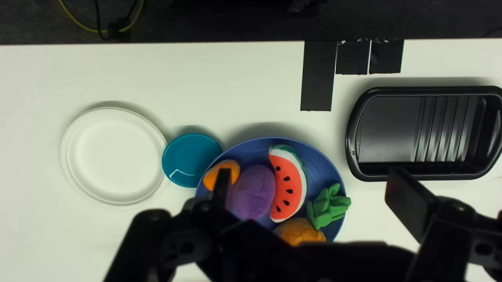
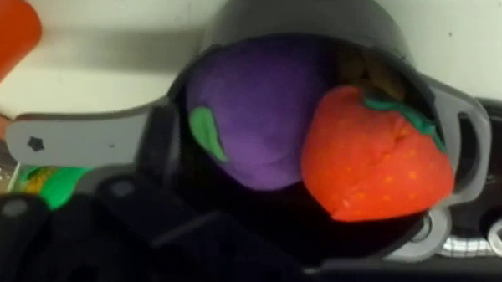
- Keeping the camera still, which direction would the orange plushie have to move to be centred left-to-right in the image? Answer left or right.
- left
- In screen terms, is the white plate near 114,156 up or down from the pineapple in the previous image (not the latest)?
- up
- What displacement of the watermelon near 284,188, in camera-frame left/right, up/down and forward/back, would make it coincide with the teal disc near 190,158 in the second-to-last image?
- 15.1 centimetres left, 4.4 centimetres up and 2.4 centimetres forward
